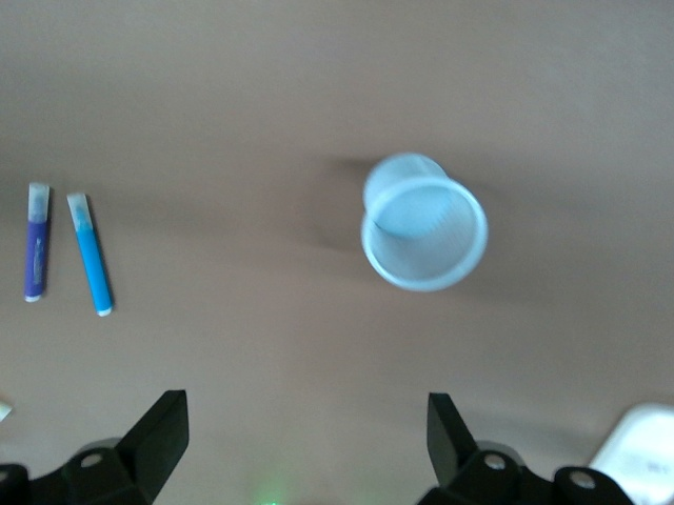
### How far does the spot at (574, 271) lie from the point of view of this shot? Tell me briefly.
42.4 centimeters from the camera.

### How far is the spot at (631, 233) from where the picture was taken? Tell me briefly.
The camera is 40.5 centimeters from the spot at (631, 233).

### Estimate the true distance between the spot at (574, 271) and the spot at (139, 76). Tell me briefly.
They're about 45.7 centimeters apart.

### How far off is the spot at (294, 269) from whoever took this picture? Tell me briefly.
42.4 centimeters or so.

### Looking at this photo, what's the depth of the spot at (126, 172)? Tell me briefly.
Looks like 38.1 centimeters.

### Say the depth of the spot at (74, 167). Tell me briefly.
Close to 37.9 centimeters.

### Measure the straight-line distance from the spot at (74, 167) to the spot at (126, 172). Tell me briefly.
Around 4.9 centimeters, point to point.

